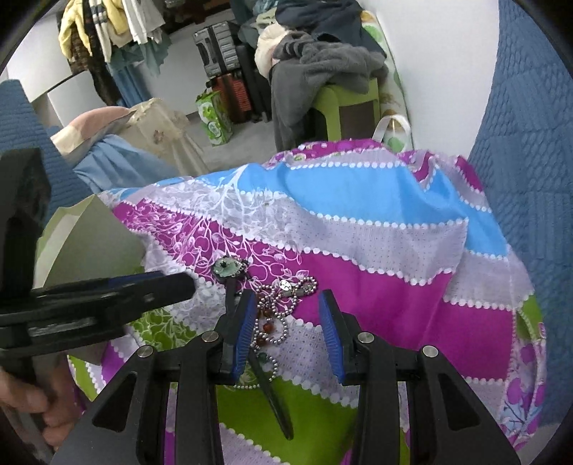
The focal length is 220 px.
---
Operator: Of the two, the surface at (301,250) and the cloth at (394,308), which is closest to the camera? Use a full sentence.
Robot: Comparing the surface at (301,250) with the cloth at (394,308), the nearer to the camera is the cloth at (394,308).
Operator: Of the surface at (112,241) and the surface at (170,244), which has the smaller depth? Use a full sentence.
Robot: In the depth comparison of the surface at (112,241) and the surface at (170,244), the closer one is the surface at (112,241).
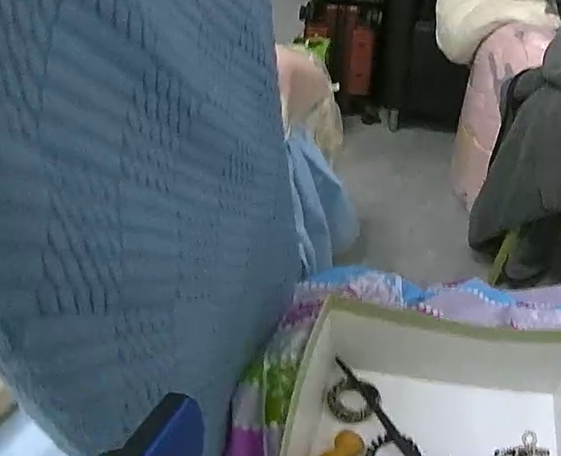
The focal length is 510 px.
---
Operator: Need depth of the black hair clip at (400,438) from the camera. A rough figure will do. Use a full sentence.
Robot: From the lens, the black hair clip at (400,438) is about 0.41 m away.
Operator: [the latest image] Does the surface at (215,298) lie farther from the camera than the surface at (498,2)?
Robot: no
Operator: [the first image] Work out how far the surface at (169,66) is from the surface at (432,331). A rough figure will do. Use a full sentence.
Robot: The 3D distance between the surface at (169,66) and the surface at (432,331) comes to 2.53 m.
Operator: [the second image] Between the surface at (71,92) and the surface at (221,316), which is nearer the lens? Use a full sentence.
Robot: Between the surface at (221,316) and the surface at (71,92), the one closer to the camera is the surface at (71,92).
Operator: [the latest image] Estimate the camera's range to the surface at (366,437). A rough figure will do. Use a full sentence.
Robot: The estimated depth of the surface at (366,437) from the camera is 0.43 m.
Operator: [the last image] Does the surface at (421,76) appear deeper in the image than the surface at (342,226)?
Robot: yes
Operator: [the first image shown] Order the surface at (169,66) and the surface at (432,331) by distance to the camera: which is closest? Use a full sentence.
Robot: Out of the surface at (169,66) and the surface at (432,331), closest to the camera is the surface at (432,331).
